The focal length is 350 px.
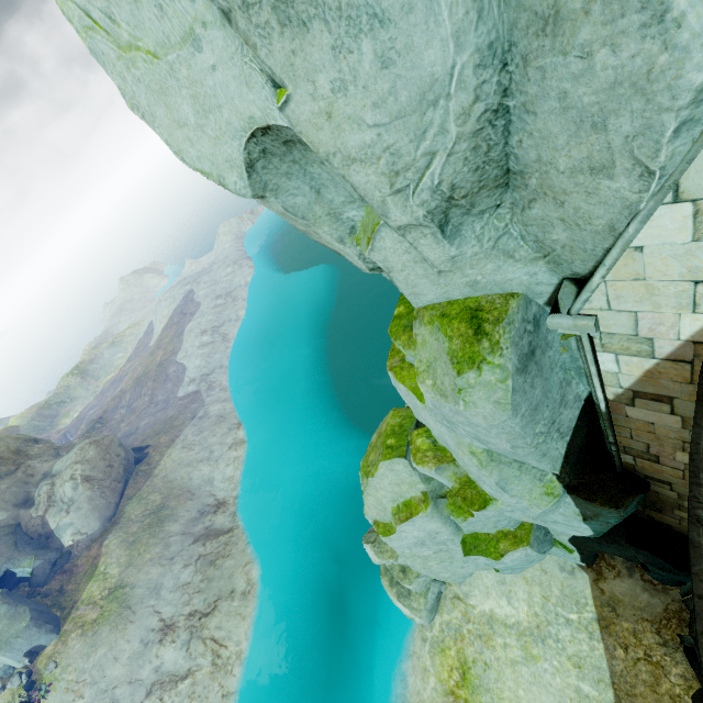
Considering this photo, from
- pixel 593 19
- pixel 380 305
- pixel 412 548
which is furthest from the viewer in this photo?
pixel 380 305

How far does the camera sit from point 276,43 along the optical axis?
2443mm

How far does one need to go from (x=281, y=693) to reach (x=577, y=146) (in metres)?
27.1

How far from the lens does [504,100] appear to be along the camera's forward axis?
2516 mm

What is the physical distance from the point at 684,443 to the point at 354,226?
538cm

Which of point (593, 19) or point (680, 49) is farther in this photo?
point (593, 19)

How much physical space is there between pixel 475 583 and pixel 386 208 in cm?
1581

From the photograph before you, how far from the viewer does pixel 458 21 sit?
6.82 feet

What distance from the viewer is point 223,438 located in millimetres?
31719

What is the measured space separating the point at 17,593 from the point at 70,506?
5.17 m

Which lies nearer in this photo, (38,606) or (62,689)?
(62,689)

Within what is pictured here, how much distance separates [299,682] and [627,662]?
57.2ft

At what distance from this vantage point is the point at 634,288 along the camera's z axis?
304 cm

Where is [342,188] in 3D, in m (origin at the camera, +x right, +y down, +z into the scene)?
(-0.11, -1.98, 4.27)

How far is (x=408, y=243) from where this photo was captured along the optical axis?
4035mm

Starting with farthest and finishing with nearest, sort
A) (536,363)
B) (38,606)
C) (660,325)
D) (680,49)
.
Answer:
(38,606)
(536,363)
(660,325)
(680,49)

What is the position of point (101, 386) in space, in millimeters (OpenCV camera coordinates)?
(-39857, 5519, 56062)

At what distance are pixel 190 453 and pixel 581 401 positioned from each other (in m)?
31.6

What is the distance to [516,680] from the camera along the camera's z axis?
12289mm

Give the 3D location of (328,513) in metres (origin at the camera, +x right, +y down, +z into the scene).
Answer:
(-1.60, 11.54, 25.03)

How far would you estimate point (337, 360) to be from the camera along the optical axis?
3831 cm

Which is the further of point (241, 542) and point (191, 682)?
point (241, 542)

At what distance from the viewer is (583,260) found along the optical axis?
3.37m
